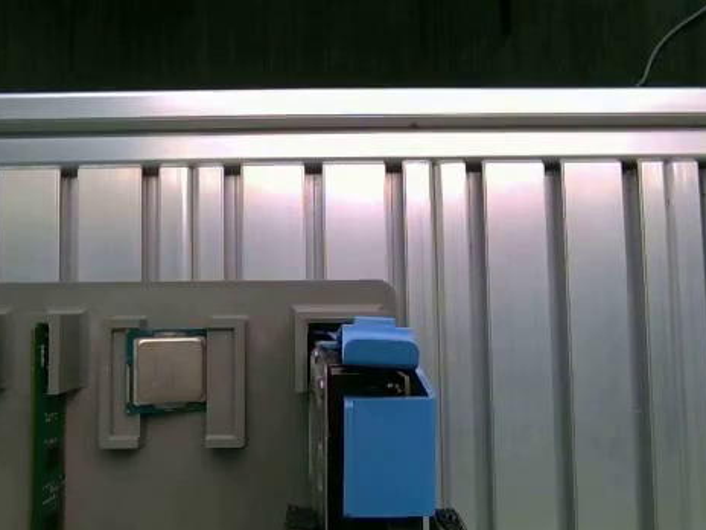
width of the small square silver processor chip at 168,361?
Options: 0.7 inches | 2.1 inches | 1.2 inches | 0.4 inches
1.2 inches
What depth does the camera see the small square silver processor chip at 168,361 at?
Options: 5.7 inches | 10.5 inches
10.5 inches
